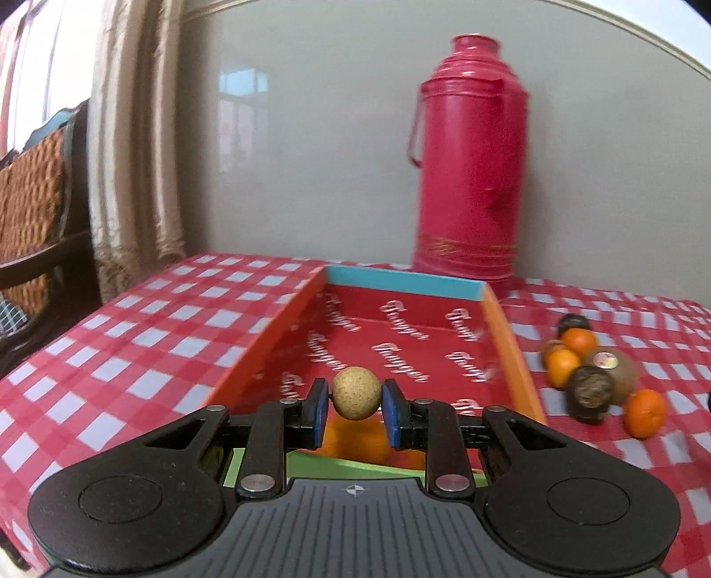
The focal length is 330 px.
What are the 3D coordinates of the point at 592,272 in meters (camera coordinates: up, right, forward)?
(0.065, 0.438, 0.498)

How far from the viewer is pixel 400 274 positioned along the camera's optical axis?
33.4 centimetres

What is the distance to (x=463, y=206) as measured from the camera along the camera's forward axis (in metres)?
0.372

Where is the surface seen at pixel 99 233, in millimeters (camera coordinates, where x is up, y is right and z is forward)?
(144, -498, 493)

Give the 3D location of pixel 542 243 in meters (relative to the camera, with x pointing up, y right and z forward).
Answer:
(0.110, 0.325, 0.505)

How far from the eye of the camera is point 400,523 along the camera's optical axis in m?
0.049

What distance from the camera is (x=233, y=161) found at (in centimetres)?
56.4

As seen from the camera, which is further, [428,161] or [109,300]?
[109,300]

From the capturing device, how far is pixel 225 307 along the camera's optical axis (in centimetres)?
37.8

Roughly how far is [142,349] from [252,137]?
1.446 feet

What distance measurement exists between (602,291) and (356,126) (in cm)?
52.1

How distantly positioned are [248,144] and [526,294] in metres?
0.545

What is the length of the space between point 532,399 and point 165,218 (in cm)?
65.0

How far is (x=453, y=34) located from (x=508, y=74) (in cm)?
19.3

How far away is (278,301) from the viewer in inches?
15.65

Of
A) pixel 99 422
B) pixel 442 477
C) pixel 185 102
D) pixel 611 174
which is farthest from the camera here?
pixel 185 102

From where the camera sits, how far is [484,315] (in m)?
0.297

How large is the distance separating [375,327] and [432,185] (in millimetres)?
197

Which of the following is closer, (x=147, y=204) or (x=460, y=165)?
(x=460, y=165)

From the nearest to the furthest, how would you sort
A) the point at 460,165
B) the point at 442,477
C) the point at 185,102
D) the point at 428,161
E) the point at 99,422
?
the point at 442,477 → the point at 99,422 → the point at 460,165 → the point at 428,161 → the point at 185,102

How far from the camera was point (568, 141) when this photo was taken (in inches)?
16.76

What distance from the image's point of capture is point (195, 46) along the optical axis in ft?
1.549

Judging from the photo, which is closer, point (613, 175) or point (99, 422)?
point (99, 422)
